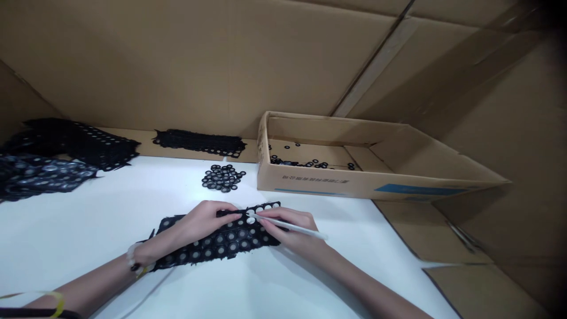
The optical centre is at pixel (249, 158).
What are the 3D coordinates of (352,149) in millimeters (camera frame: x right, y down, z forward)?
(410, -45, 551)

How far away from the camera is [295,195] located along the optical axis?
374 millimetres

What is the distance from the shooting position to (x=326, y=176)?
11.18 inches

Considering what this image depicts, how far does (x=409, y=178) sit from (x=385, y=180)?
0.04m

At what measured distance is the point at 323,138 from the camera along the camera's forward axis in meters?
0.54

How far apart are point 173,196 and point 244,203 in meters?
0.18

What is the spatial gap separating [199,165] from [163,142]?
0.640 ft

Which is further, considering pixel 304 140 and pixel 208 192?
pixel 304 140

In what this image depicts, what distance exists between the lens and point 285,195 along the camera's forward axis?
371mm

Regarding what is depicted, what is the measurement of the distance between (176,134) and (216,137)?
0.15 m

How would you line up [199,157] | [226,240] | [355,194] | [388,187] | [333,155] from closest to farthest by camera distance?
[226,240] < [388,187] < [355,194] < [199,157] < [333,155]

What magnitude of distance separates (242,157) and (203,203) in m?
0.25

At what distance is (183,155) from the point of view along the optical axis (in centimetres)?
45.7

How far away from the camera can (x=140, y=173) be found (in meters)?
0.39

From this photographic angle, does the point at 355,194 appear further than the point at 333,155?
No

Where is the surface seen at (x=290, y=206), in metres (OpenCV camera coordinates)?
(0.102, 0.159, 0.347)

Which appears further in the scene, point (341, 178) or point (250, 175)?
point (250, 175)

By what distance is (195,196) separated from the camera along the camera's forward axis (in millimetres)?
350

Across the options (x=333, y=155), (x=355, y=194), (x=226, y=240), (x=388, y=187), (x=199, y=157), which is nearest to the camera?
(x=226, y=240)

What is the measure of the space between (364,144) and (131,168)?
0.82 metres

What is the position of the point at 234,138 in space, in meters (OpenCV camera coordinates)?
(-0.061, -0.107, 0.563)

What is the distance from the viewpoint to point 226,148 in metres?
0.51

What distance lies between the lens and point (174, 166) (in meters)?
0.42
